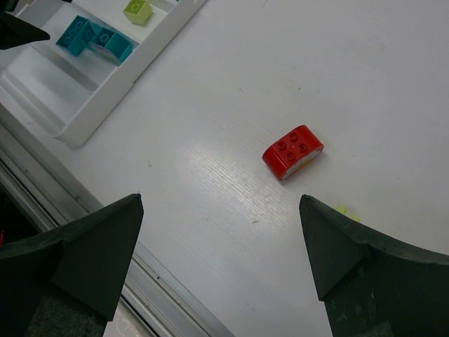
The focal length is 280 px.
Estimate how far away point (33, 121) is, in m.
0.45
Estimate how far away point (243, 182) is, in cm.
33.5
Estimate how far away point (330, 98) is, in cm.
34.1
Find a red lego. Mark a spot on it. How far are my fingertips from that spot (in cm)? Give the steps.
Where the fingertips would meet: at (219, 202), depth ≈ 14.9 cm
Red lego: at (298, 147), depth ≈ 29.1 cm
Forward = object depth - fingertip depth = 29.1 - 14.9 = 14.2 cm
Right of the fingertips ≈ 7.8 cm
Down from the fingertips ≈ -3.9 cm
Straight-line distance = sqrt(forward^2 + right^2 + down^2) = sqrt(14.2^2 + 7.8^2 + (-3.9)^2) = 16.7 cm
